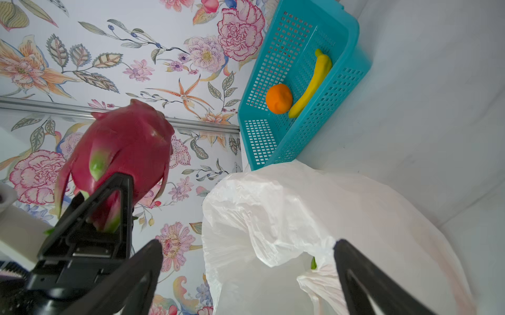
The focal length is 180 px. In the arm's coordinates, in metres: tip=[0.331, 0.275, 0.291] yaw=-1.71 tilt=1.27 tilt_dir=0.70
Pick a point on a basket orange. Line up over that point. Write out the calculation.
Basket orange: pixel (278, 98)
Going straight down, the gripper lands at: (467, 217)
Gap right in the image ~ -0.256 m
Gap up in the image ~ 0.251 m
Image right, in the arm's axes = (cos(yaw), sin(yaw)) = (cos(-1.71), sin(-1.71)) = (-0.139, -0.990)
Image up, in the arm's axes = (-sin(yaw), cos(yaw)) = (0.990, -0.139)
Move = gap right * image right + gap up * image up = -0.256 * (-0.139, -0.990) + 0.251 * (0.990, -0.139) = (0.284, 0.219) m
Target = tip + move = (0.331, 0.275) + (0.284, 0.219) = (0.615, 0.494) m
Length of the move = sqrt(0.284**2 + 0.219**2) = 0.359 m
Lined up before the move (within 0.02 m)? 0.359 >= 0.02, so no
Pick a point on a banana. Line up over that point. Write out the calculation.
Banana: pixel (311, 84)
Going straight down, the gripper lands at: (467, 217)
Gap right in the image ~ -0.166 m
Gap up in the image ~ 0.242 m
Image right, in the arm's axes = (cos(yaw), sin(yaw)) = (cos(-1.71), sin(-1.71)) = (-0.139, -0.990)
Image up, in the arm's axes = (-sin(yaw), cos(yaw)) = (0.990, -0.139)
Move = gap right * image right + gap up * image up = -0.166 * (-0.139, -0.990) + 0.242 * (0.990, -0.139) = (0.263, 0.131) m
Target = tip + move = (0.331, 0.275) + (0.263, 0.131) = (0.594, 0.406) m
Length of the move = sqrt(0.263**2 + 0.131**2) = 0.294 m
Lined up before the move (within 0.02 m)? 0.294 >= 0.02, so no
